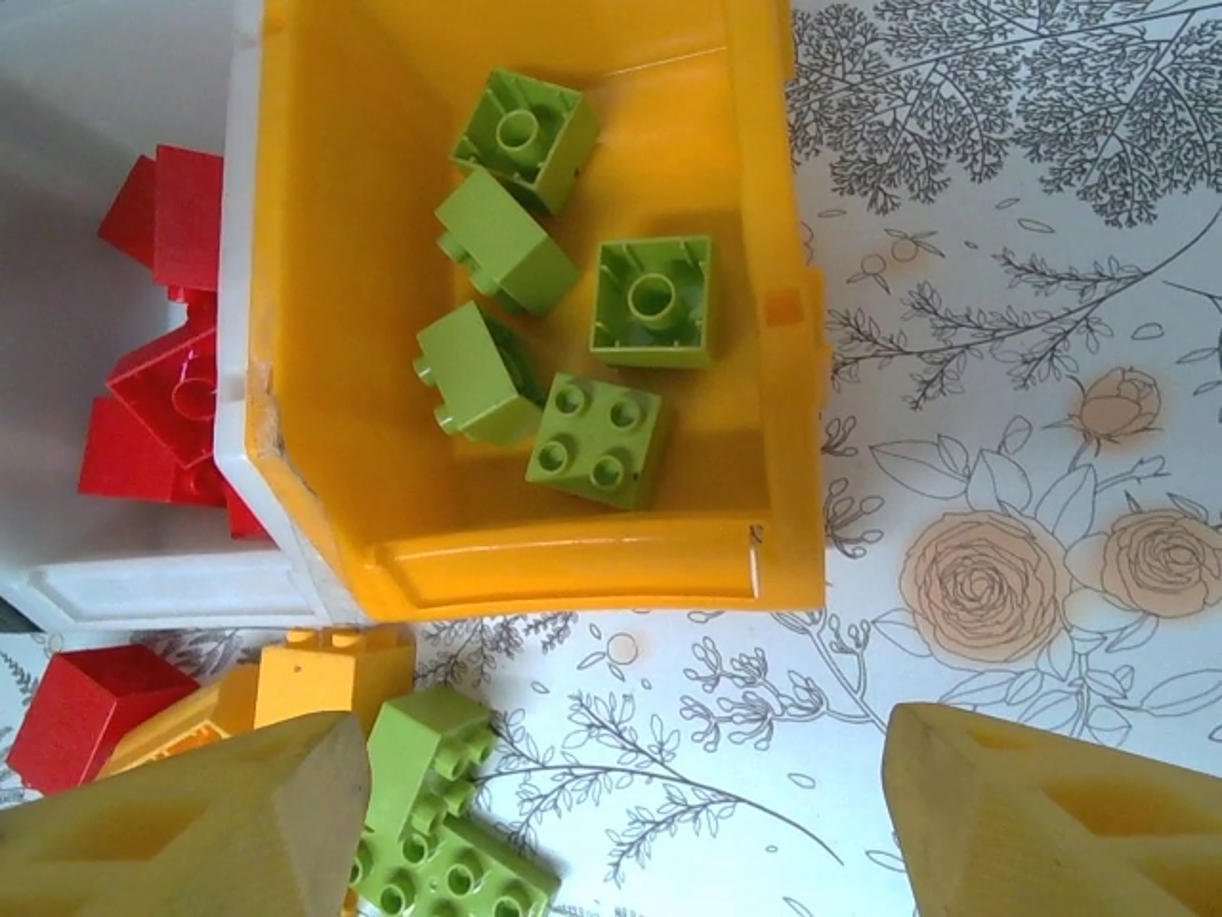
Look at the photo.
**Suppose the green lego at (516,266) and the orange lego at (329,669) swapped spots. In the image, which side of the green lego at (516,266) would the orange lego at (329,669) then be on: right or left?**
right

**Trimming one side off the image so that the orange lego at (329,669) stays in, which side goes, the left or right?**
right

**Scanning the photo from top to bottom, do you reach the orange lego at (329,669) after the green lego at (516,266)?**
yes

